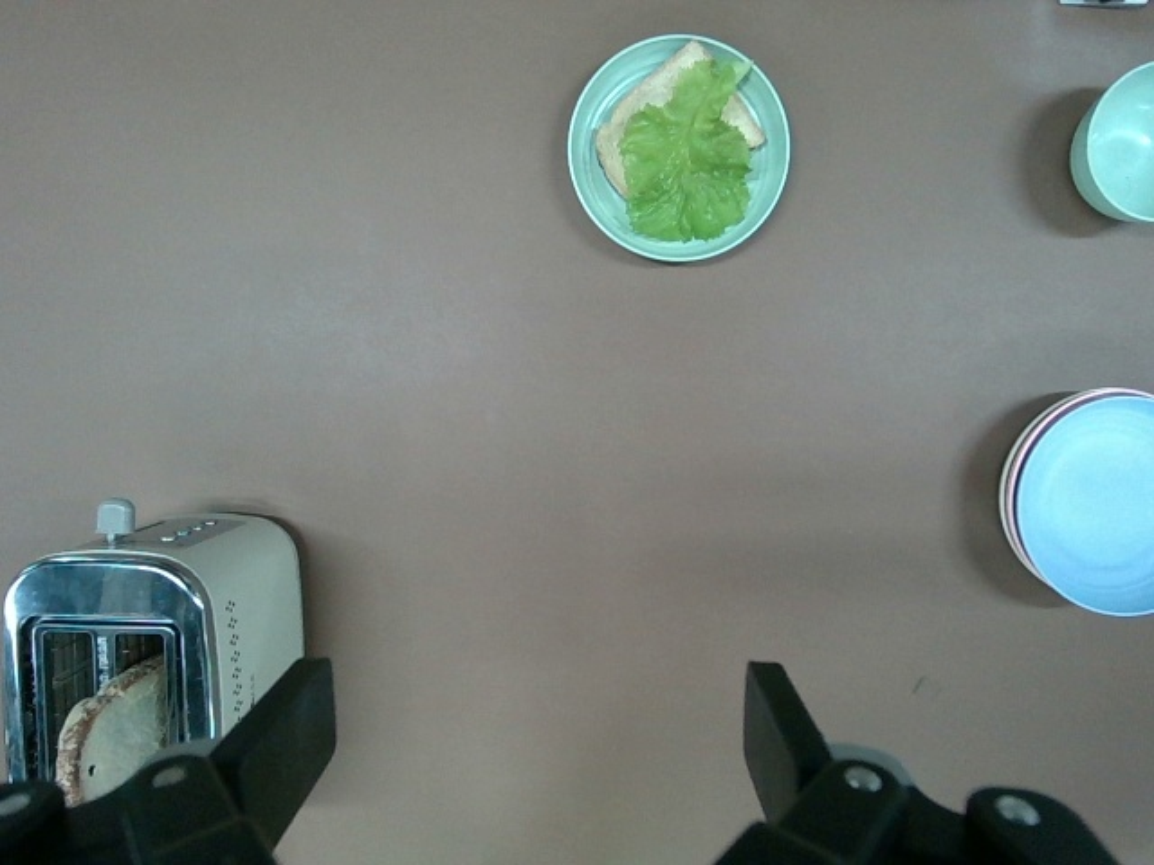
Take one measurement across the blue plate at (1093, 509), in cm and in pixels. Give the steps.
Real size ≈ 18.4 cm
Opposite edges: (1084, 406), (1084, 606)
Size in the image = 606 - 406 = 200 px
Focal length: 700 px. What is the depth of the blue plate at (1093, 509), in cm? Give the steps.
Distance = focal length * real size / size in the image = 700 * 18.4 / 200 = 64.4 cm
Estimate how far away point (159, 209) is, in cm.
64.5
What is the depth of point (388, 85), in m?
0.640
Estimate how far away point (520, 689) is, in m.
0.671
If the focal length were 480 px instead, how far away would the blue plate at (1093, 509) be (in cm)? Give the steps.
Distance = focal length * real size / size in the image = 480 * 18.4 / 200 = 44.2 cm
